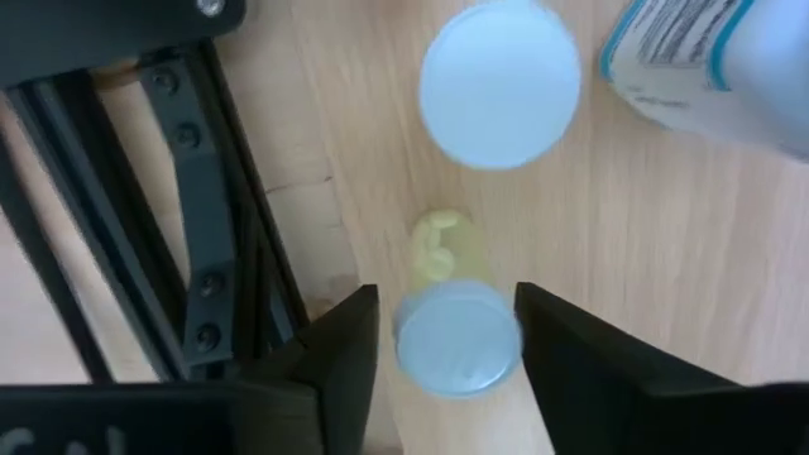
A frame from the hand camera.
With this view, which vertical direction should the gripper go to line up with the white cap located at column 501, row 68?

Up

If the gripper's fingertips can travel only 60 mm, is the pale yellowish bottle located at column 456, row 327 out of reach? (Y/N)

N

